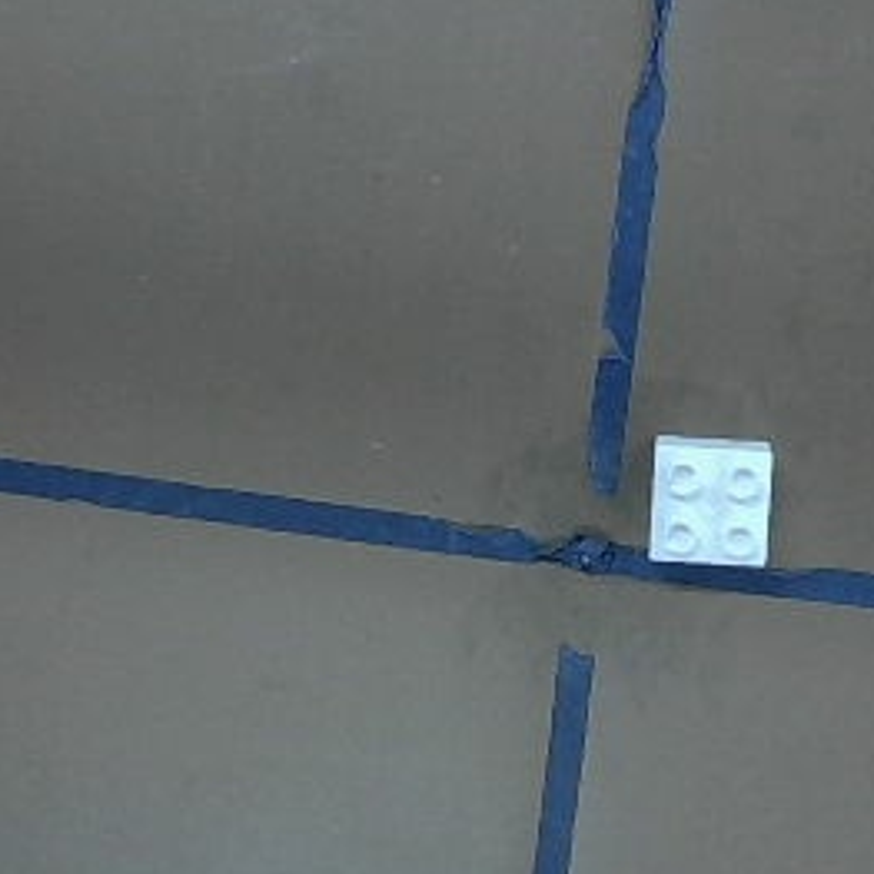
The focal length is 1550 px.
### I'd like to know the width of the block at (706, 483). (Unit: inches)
1.2 inches

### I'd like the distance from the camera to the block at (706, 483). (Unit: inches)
16.3 inches

